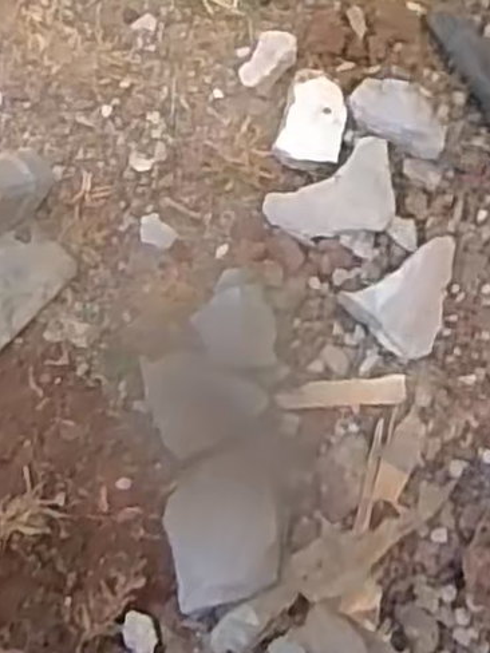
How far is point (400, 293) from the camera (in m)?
0.752
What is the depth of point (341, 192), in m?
0.807
